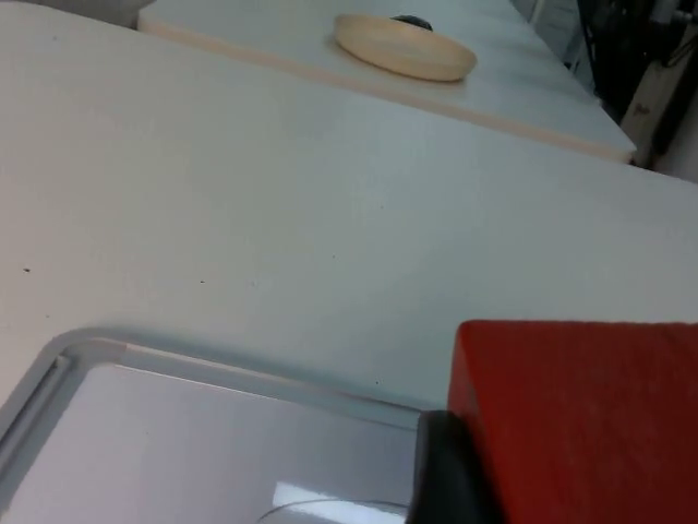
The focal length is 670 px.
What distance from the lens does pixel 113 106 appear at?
1.505 feet

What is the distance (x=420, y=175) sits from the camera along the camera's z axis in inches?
19.24

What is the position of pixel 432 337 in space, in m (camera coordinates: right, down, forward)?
(0.038, 0.031, 0.319)

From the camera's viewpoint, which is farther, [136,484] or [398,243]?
[398,243]

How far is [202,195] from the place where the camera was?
0.383 metres

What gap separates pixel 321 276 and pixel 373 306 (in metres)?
0.032

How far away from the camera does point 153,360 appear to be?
25.1 centimetres

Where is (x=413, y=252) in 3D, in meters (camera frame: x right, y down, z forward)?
(0.035, -0.012, 0.386)

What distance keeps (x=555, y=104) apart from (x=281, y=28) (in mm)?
365

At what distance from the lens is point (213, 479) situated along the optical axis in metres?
0.214

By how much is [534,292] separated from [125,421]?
0.240 m

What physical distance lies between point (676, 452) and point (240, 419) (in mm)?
165

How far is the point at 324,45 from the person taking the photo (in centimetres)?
84.8

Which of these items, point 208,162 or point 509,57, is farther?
point 509,57

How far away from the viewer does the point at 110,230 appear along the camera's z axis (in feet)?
1.084

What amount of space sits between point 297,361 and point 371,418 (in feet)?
0.146

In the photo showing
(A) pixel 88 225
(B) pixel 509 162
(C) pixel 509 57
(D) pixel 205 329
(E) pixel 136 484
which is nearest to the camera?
(E) pixel 136 484

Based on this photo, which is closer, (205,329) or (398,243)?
(205,329)

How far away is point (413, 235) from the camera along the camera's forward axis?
0.404 metres

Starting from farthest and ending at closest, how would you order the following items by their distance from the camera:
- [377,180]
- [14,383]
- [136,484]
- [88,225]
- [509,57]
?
1. [509,57]
2. [377,180]
3. [88,225]
4. [14,383]
5. [136,484]

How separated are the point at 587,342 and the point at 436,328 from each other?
0.202m

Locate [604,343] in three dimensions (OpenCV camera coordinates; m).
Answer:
(0.047, 0.013, 0.125)

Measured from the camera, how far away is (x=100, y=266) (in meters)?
0.304
